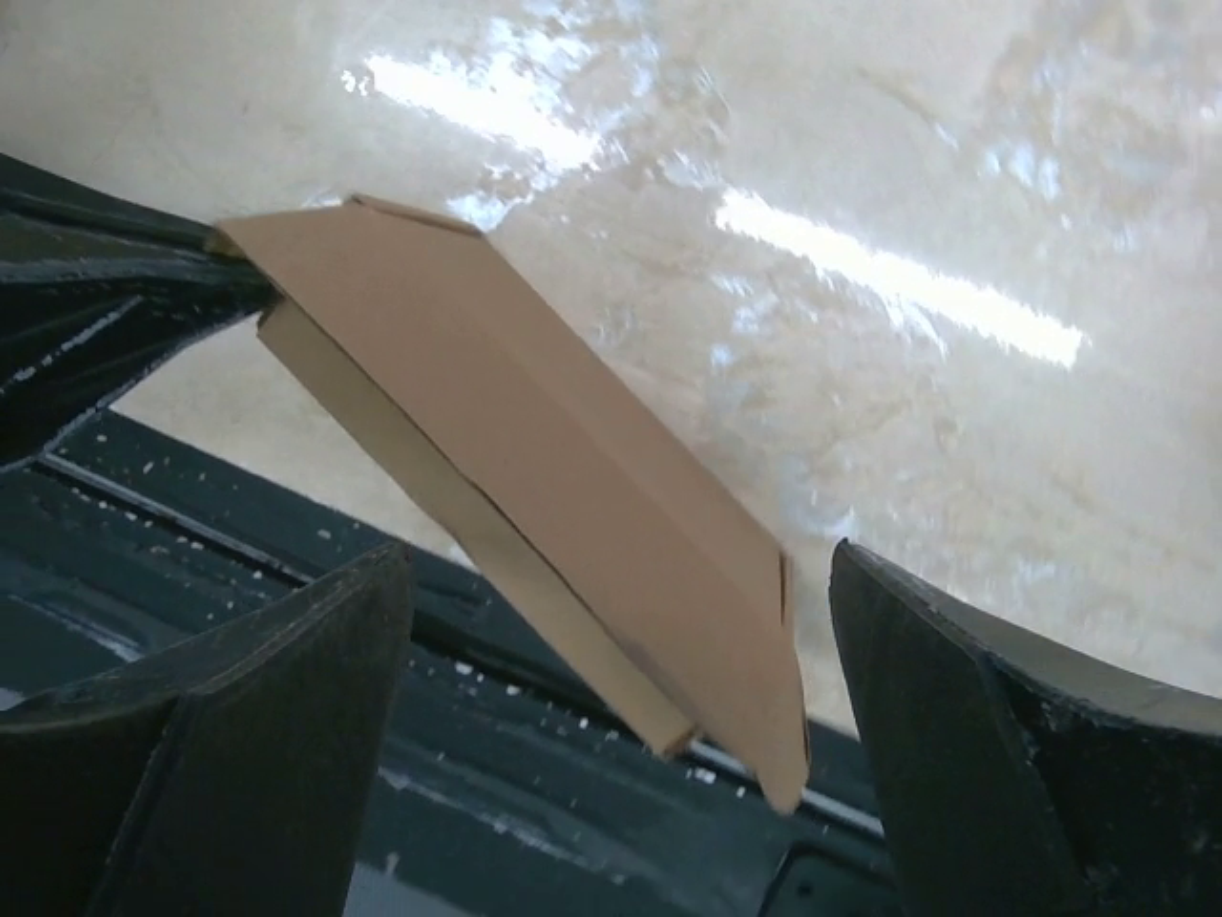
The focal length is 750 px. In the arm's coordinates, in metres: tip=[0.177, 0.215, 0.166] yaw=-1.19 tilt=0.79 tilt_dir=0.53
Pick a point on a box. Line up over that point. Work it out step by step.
Box: at (600, 526)
Spot straight below the gripper: (655, 513)
Error right in the image ≈ -0.012 m
Error up in the image ≈ -0.001 m
Image right, in the arm's axes = (cos(yaw), sin(yaw)) = (cos(-1.19), sin(-1.19)) = (0.372, -0.928)
Image up, in the arm's axes = (-sin(yaw), cos(yaw)) = (0.928, 0.372)
Move = error right · image right + error up · image up = -0.012 · (0.372, -0.928) + (-0.001) · (0.928, 0.372) = (-0.005, 0.011) m
New position = tip + move = (0.177, 0.215) + (-0.005, 0.011) = (0.172, 0.226) m
Distance to move = √((-0.005)² + 0.011²) = 0.012 m
Lined up before the move (within 0.02 m)? 0.012 < 0.02, so yes
